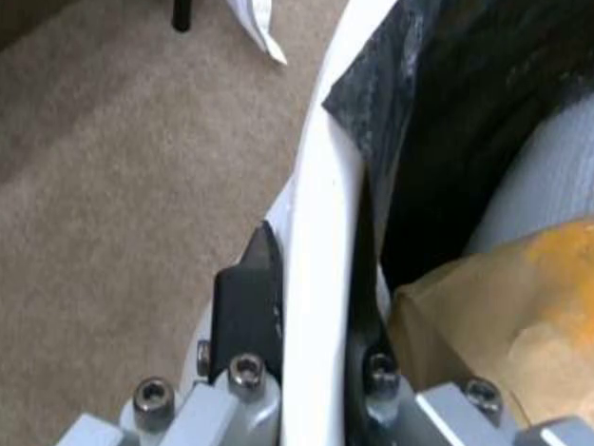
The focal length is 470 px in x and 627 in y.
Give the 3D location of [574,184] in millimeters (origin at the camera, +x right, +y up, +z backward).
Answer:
(94, 9, -172)

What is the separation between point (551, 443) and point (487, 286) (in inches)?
2.57

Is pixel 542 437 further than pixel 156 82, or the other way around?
pixel 156 82

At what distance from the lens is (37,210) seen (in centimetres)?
46.0

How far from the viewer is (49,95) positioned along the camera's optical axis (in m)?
0.53

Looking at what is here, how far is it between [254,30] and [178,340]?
34.8 centimetres

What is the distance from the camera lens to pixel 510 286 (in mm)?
138

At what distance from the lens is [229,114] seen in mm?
595

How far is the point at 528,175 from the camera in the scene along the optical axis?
0.612 feet

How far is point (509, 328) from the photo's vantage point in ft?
0.42

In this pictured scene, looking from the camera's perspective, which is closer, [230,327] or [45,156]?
[230,327]

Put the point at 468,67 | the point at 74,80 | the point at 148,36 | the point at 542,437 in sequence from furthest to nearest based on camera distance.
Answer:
the point at 148,36 → the point at 74,80 → the point at 468,67 → the point at 542,437

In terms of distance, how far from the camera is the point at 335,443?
85mm

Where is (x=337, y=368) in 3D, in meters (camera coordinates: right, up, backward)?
(0.007, -0.021, -0.088)

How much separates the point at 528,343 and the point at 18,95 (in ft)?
1.84

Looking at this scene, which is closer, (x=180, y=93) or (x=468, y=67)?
(x=468, y=67)

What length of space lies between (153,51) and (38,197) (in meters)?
0.22

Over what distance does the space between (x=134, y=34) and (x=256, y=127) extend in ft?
0.62

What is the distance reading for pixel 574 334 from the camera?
0.395 ft

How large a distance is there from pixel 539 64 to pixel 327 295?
13.3 cm

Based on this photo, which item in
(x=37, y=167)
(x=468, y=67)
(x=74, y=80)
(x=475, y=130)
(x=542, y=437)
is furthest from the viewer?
(x=74, y=80)

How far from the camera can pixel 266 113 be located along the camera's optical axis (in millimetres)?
614

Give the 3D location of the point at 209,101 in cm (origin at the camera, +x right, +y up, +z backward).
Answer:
(-11.4, 11.7, -59.4)
